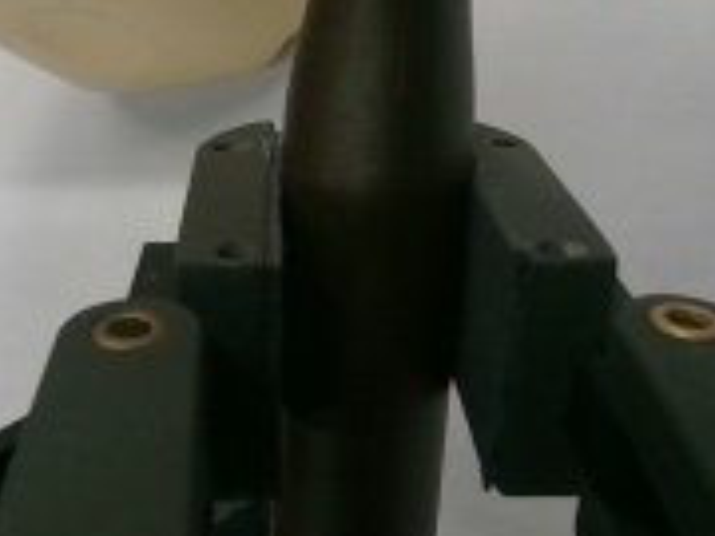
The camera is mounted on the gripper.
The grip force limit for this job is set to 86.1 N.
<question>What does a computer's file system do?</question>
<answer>It organises how files are stored on a drive and found again.</answer>
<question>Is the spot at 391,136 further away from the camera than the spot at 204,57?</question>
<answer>no</answer>
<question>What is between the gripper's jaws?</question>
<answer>A dark, rounded, rod-like object</answer>
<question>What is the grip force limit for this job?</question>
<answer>86.1 N</answer>
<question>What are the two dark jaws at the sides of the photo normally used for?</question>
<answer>They are used to close on an object so it can be held and moved.</answer>
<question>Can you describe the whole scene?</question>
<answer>Two dark gripper jaws sit on either side of a long dark object that is wider in the middle. Behind them is a plain, pale surface, and part of a smooth cream or tan object shows at the top left. Brass-coloured rings can be seen on the gripper's links.</answer>
